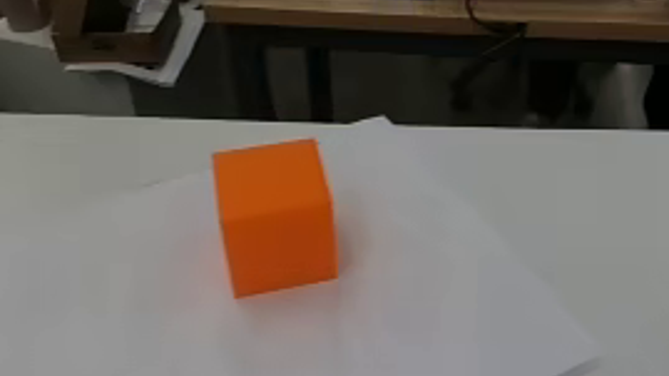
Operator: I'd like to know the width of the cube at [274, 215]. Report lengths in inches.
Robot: 2.0 in
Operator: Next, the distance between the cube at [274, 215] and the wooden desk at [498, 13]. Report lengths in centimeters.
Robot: 97.4 cm
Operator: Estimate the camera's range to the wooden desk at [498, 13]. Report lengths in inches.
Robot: 47.8 in
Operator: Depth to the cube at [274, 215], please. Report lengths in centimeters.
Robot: 33.4 cm
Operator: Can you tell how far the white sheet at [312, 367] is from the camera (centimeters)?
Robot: 32.7 cm
